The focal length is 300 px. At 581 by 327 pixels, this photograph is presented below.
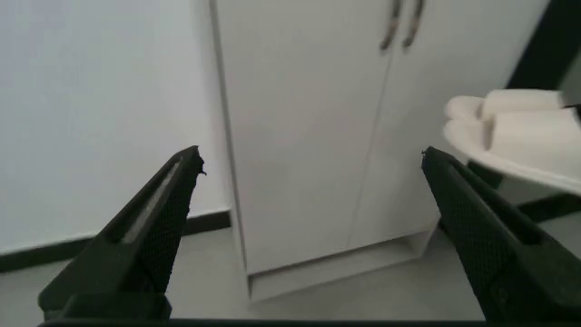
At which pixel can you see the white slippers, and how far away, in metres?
(516, 127), 0.235 metres

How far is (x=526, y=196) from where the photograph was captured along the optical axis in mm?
793

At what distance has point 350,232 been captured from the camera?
61.7 centimetres

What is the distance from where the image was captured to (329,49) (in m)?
0.345

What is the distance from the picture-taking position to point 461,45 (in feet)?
1.321

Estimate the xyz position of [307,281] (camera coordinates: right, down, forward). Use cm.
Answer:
(4.8, 27.5, 70.7)

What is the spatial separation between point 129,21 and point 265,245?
449 millimetres

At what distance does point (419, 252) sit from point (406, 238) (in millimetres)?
48

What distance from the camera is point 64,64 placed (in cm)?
48.8

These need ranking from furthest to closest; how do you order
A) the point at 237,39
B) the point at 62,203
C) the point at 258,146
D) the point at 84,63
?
the point at 62,203 > the point at 84,63 > the point at 258,146 > the point at 237,39

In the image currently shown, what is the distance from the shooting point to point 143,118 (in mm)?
575

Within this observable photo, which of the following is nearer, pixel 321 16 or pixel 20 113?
pixel 321 16

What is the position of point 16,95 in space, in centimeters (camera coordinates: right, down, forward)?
(-45.6, -12.0, 49.3)

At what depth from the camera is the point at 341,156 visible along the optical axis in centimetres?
46.2

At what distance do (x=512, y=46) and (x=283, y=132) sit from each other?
36.9cm

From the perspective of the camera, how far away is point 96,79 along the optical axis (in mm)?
514

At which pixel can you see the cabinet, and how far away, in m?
(308,136), 0.415 m

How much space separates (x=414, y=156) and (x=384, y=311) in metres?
0.389

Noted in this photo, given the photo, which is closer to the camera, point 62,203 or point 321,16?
point 321,16
